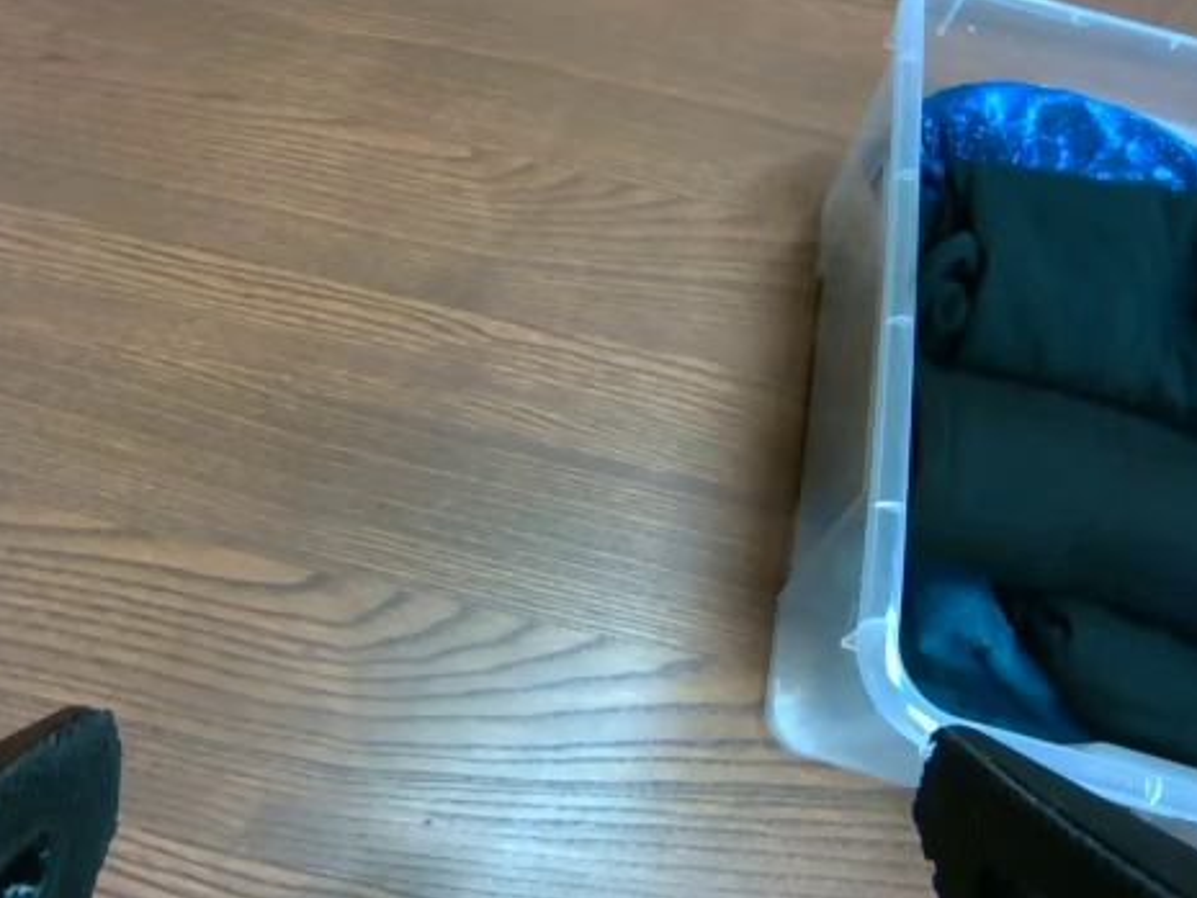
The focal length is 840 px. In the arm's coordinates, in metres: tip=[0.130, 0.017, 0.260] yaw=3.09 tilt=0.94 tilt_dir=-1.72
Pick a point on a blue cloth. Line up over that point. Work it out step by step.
Blue cloth: at (994, 122)
Where the gripper would land: (425, 848)
Error right in the image: about 0.244 m
Error up in the image: about 0.304 m
Image right, in the arm's axes = (cos(yaw), sin(yaw)) = (cos(3.09), sin(3.09)) = (-0.999, 0.052)
Image up, in the arm's axes = (-sin(yaw), cos(yaw)) = (-0.052, -0.999)
Move = error right * image right + error up * image up = 0.244 * (-0.999, 0.052) + 0.304 * (-0.052, -0.999) = (-0.260, -0.291) m
New position = tip + move = (0.130, 0.017) + (-0.260, -0.291) = (-0.130, -0.274) m
Length of the move = sqrt((-0.260)^2 + (-0.291)^2) = 0.390 m
Already lined up (within 0.02 m)? 0.390 >= 0.02, so no
